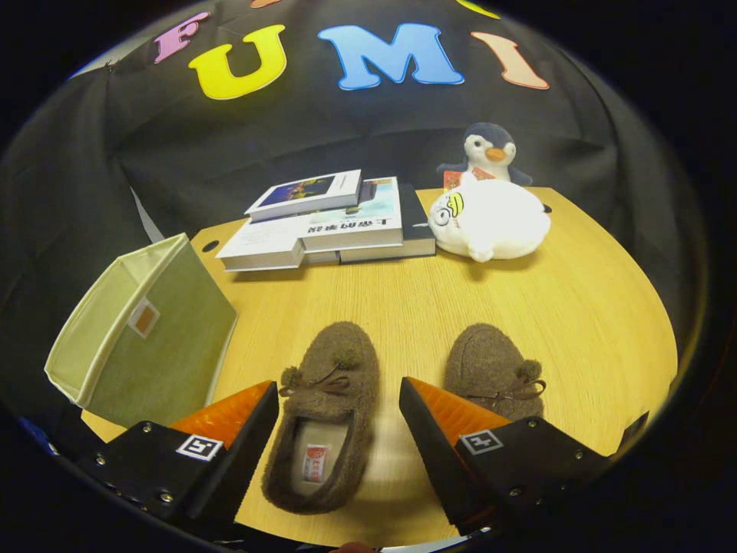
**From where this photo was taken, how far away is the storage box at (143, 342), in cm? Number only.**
16.9

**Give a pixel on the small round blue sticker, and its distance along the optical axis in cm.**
No small round blue sticker in view.

